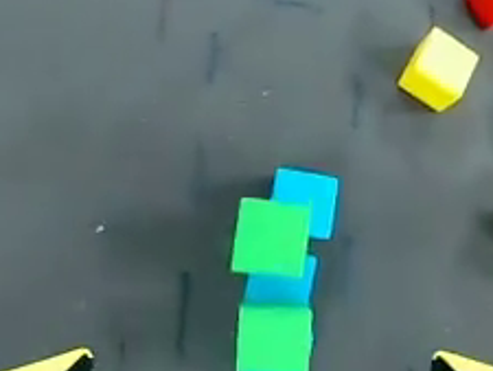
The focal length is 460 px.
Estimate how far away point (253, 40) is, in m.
0.26
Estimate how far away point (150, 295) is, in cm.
24.1
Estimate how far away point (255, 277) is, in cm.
21.4
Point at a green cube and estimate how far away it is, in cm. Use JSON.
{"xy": [270, 233], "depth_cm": 18.9}
